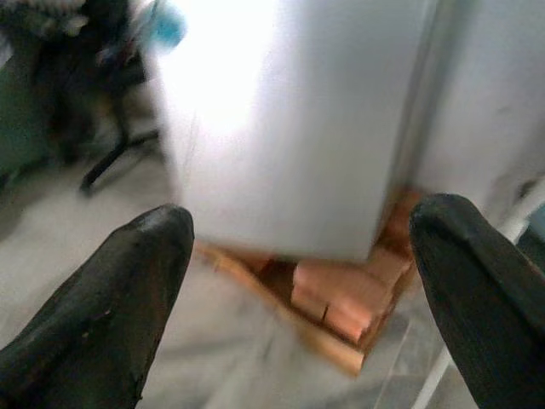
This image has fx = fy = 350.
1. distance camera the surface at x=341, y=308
about 785 millimetres
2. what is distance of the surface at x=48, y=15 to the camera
about 1013 millimetres
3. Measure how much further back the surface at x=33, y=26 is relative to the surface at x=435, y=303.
about 887 millimetres
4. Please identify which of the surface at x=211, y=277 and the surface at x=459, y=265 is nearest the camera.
the surface at x=459, y=265
